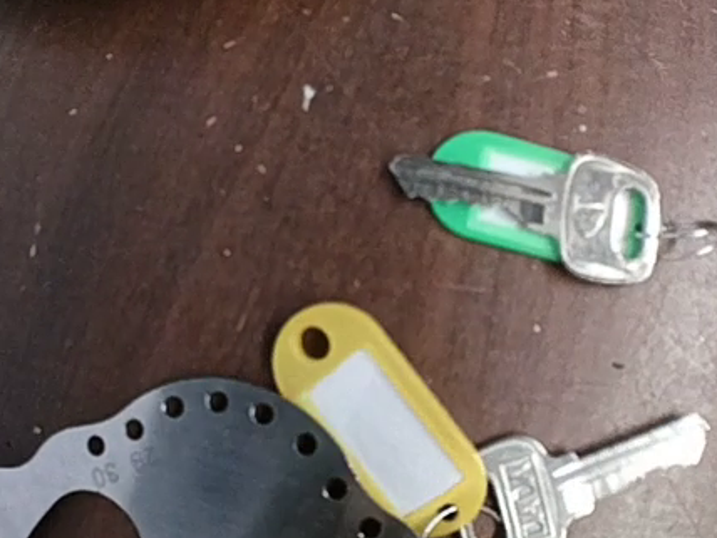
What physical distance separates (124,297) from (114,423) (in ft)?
0.085

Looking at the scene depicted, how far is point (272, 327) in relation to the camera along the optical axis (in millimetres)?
105

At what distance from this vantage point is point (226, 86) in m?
0.115

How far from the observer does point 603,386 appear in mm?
99

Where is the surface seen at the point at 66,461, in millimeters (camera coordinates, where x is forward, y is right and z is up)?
(102, -62, -39)

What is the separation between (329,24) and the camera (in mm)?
117

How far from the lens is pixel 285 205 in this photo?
0.360 ft

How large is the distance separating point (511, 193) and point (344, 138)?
0.035 m

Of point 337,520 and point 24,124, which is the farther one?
point 24,124

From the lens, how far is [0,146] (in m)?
0.118

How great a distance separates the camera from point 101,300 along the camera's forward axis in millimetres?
109

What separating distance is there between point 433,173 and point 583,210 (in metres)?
0.030

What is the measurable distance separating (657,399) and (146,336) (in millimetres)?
103

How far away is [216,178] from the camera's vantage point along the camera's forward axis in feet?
0.367

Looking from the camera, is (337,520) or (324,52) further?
(324,52)

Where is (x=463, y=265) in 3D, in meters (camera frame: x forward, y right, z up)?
(0.105, 0.020, 0.001)

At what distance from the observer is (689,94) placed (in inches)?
4.30

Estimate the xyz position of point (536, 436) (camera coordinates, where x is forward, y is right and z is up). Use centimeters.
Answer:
(9.9, 3.4, -3.1)

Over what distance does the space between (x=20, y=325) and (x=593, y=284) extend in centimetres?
12.1

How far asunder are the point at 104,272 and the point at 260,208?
0.036m
